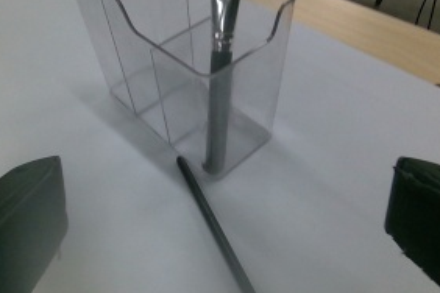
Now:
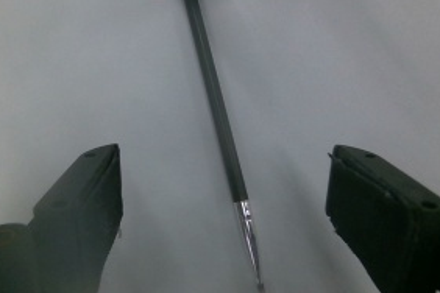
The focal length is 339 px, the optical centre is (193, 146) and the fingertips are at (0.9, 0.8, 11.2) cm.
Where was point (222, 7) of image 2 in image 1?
[218, 192]
